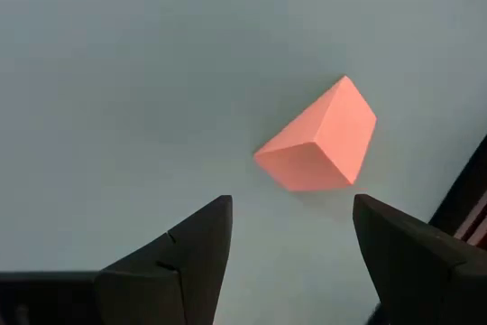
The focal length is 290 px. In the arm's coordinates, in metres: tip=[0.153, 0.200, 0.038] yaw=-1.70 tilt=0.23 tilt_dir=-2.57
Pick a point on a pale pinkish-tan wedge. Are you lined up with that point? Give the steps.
Pale pinkish-tan wedge: pixel (319, 135)
Spot straight below the gripper: (283, 162)
Error right in the picture ~ 0.013 m
Error up in the picture ~ 0.019 m
Picture right, in the arm's axes = (cos(yaw), sin(yaw)) = (cos(-1.70), sin(-1.70)) = (-0.129, -0.992)
Picture up, in the arm's axes = (-sin(yaw), cos(yaw)) = (0.992, -0.129)
Move = error right * picture right + error up * picture up = 0.013 * (-0.129, -0.992) + 0.019 * (0.992, -0.129) = (0.017, -0.015) m
Goal = tip + move = (0.153, 0.200) + (0.017, -0.015) = (0.170, 0.185) m
Length of the move = sqrt(0.017**2 + (-0.015)**2) = 0.023 m
Lined up (within 0.02 m)? 0.023 >= 0.02, so no
